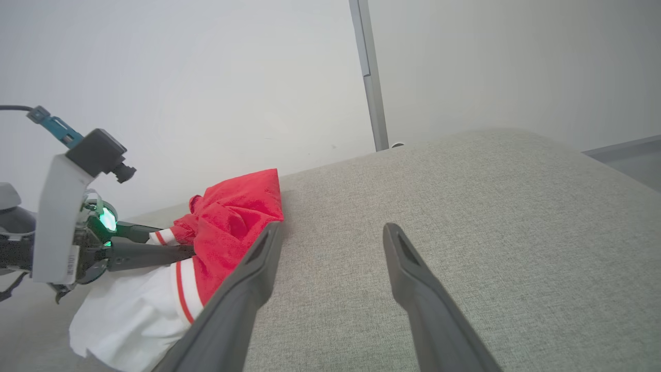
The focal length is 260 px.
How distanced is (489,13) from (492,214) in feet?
1.855

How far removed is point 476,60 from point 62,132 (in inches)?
29.76

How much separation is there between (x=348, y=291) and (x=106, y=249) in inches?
8.38

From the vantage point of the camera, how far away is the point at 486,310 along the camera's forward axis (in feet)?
0.572

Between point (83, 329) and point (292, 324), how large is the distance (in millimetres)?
165

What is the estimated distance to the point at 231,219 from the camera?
0.225m

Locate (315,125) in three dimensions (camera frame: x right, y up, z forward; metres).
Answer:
(-0.033, 0.142, 0.616)

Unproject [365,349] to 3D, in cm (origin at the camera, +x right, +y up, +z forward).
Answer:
(2.5, -11.2, 17.3)

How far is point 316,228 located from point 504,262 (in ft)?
0.580

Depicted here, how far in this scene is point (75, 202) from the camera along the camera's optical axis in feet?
0.640

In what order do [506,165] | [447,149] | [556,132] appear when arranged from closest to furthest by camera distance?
[506,165] → [447,149] → [556,132]

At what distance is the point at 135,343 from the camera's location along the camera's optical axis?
0.185m

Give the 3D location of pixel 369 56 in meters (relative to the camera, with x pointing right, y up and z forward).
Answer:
(0.092, 0.295, 0.585)

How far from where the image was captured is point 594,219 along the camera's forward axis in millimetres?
214

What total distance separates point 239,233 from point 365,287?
117 mm

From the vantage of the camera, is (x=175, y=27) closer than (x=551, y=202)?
No

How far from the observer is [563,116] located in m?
0.696

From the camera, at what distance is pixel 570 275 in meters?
0.179

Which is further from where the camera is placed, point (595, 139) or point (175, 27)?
point (595, 139)

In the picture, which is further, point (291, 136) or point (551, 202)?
point (291, 136)

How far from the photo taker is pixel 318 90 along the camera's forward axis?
0.579 m

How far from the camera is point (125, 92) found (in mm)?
549

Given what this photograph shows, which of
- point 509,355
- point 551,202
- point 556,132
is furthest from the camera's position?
point 556,132
